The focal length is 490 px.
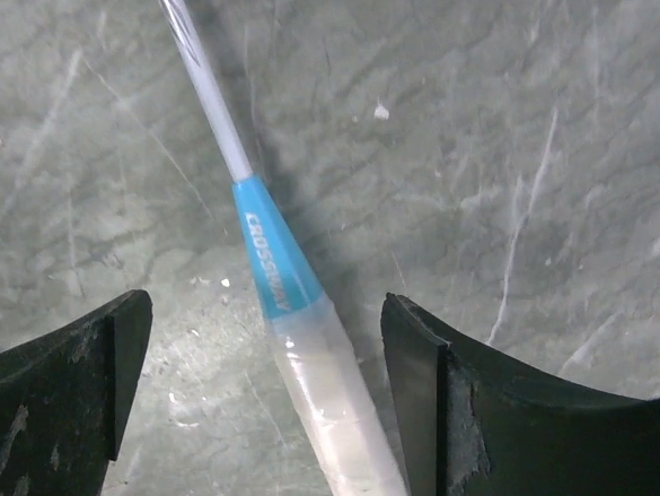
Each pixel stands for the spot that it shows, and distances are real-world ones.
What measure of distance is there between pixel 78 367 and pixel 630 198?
162mm

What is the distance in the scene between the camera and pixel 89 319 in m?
0.110

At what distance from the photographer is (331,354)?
0.167 meters

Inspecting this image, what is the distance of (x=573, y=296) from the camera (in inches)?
6.70

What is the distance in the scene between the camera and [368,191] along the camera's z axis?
0.162 metres

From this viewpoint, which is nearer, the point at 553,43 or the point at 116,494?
the point at 553,43

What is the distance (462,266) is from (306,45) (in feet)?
0.287

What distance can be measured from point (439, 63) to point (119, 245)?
12.4cm

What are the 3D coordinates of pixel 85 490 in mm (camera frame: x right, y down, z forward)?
(-51, 50, 97)

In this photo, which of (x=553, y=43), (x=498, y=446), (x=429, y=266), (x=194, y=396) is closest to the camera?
(x=498, y=446)

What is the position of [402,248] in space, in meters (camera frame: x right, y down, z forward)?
(0.024, 0.000, 0.168)

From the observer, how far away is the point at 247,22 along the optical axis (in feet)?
0.484

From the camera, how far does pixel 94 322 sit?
0.352 ft

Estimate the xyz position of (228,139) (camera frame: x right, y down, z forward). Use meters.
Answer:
(-0.033, -0.035, 0.157)

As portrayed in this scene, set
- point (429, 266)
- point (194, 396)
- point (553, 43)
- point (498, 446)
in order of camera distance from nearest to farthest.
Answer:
point (498, 446)
point (553, 43)
point (429, 266)
point (194, 396)

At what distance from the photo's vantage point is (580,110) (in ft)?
0.499

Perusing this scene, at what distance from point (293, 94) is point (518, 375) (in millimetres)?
107

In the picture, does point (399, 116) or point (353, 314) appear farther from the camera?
point (353, 314)

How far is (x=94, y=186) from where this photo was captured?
0.166 metres

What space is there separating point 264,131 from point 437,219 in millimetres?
63

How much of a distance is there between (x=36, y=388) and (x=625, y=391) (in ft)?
0.608

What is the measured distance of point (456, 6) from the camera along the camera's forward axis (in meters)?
0.144

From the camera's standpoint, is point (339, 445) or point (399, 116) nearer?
point (399, 116)
